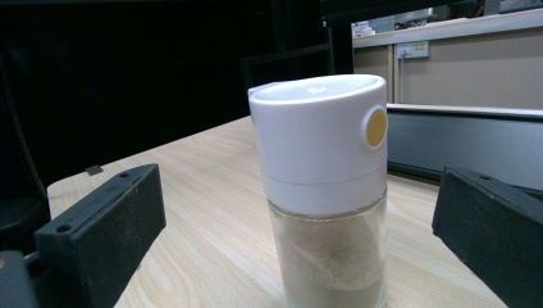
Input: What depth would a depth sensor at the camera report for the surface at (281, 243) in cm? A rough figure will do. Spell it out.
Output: fourteen centimetres
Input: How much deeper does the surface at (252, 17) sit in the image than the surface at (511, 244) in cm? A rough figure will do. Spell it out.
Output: one hundred fifty-six centimetres
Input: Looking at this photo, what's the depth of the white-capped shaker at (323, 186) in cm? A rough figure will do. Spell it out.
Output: eleven centimetres
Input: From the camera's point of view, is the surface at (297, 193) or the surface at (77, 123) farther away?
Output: the surface at (77, 123)
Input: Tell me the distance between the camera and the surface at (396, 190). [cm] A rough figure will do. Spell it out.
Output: twenty-eight centimetres
